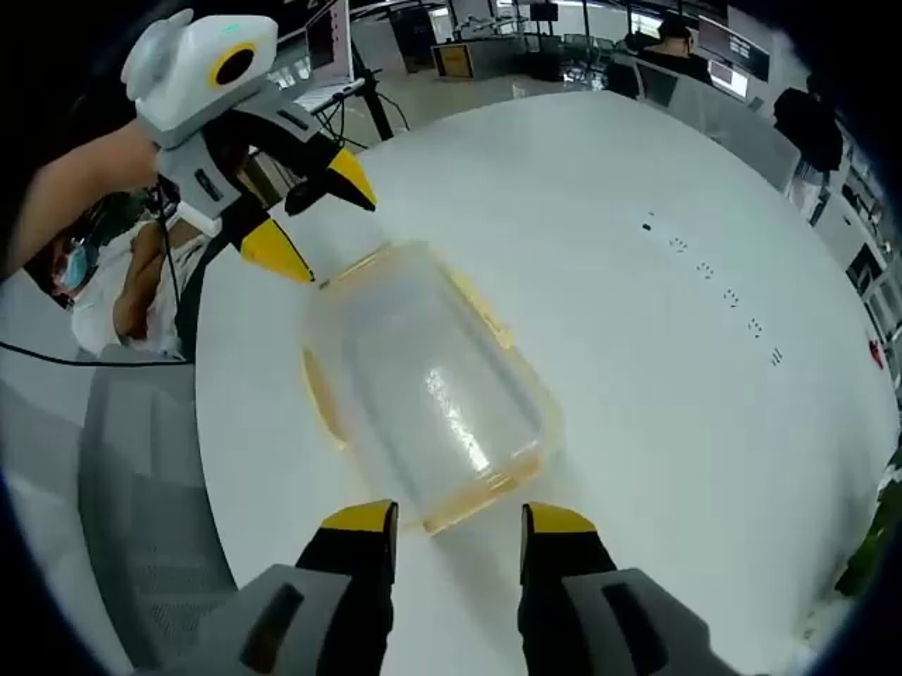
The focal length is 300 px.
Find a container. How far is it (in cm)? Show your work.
Location: (424, 390)
Opposite edges: (335, 440), (507, 330)
Size in the image = √((507 - 335)² + (440 - 330)²) = 204 px
Physical size ≈ 17.0 cm
Depth = focal length × physical size / size in the image = 300 × 17.0 / 204 = 25.0 cm
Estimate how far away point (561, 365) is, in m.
0.220
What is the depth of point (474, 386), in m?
0.226
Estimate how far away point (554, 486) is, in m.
0.184
